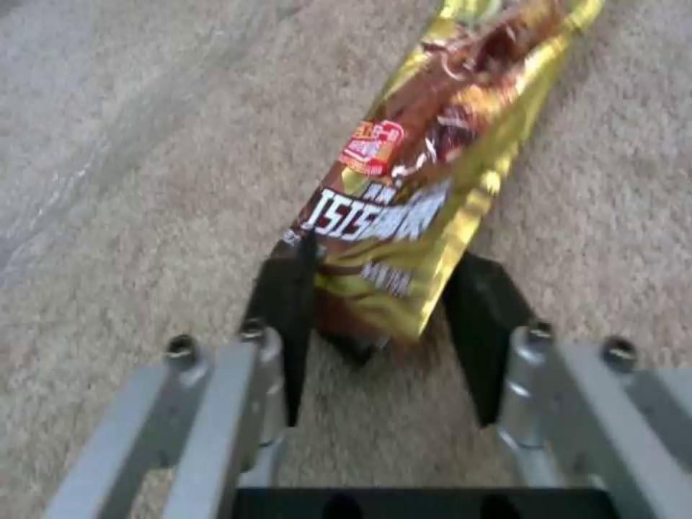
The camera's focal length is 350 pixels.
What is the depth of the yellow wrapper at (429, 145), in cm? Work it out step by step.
Actual size ≈ 5.1 cm
Endpoints: (369, 112), (502, 186)
Size in pixels = √((502 - 369)² + (186 - 112)²) = 152 px
Distance from the camera = focal length · actual size / size in pixels = 350 · 5.1 / 152 = 11.7 cm
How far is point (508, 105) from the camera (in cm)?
12.4
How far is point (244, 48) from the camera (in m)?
0.200
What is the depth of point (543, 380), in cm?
7.6
